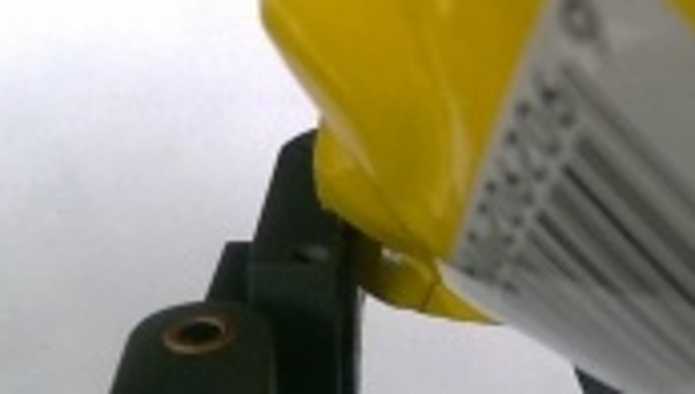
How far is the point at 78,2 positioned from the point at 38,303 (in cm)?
14.2

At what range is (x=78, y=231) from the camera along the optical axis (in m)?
0.289

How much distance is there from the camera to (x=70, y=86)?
1.087 feet

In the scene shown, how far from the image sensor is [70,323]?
0.881 ft

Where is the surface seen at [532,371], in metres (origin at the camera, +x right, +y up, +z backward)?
(0.048, -0.045, -0.226)

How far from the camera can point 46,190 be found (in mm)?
303

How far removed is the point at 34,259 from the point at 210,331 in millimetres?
225

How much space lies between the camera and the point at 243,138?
29.7cm

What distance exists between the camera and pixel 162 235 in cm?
28.0

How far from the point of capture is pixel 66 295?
10.81 inches

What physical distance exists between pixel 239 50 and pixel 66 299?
0.356 feet

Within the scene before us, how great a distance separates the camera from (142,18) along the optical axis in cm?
34.5

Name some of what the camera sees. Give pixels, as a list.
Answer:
- barcode label (668, 194)

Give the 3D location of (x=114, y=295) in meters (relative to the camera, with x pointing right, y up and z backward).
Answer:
(-0.070, -0.030, -0.271)
